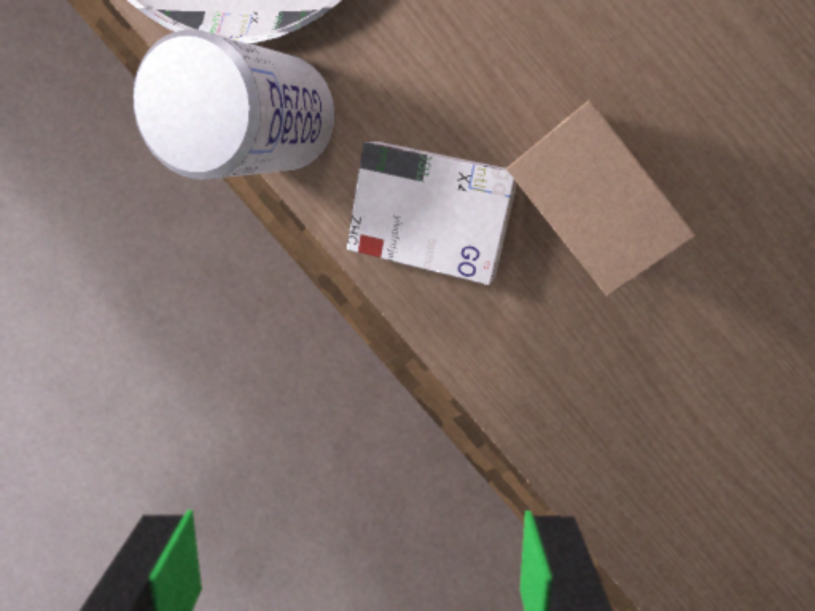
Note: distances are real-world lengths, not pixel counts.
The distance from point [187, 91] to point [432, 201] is 15 cm.
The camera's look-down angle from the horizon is 69°.
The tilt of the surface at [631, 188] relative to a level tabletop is 0°.
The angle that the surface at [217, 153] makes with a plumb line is 90°.
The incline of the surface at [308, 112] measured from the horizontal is 90°.
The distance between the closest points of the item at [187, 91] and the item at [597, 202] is 13 cm.
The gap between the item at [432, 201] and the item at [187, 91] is 3 cm.
